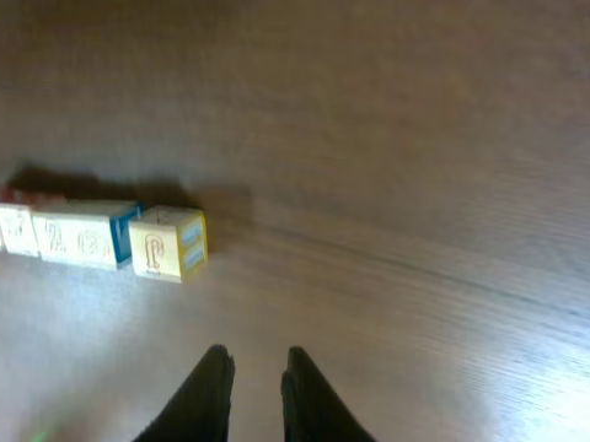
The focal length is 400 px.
The distance between the camera and the spot at (37, 294) comes out to 29.0 centimetres.
The estimated distance from the spot at (393, 393) to the spot at (376, 381) is 1.1 centimetres.
A string stretched from the spot at (22, 203) to the spot at (352, 119) would measure 20.5 centimetres.
The spot at (393, 393) appears at a camera distance of 22.7 centimetres.
The z-distance from the camera to the spot at (71, 112) is 22.9 centimetres.
The z-distance from the camera to the spot at (228, 138) is 20.7 centimetres.
The distance of the spot at (71, 112) from the spot at (228, 138) is about 10.5 centimetres.
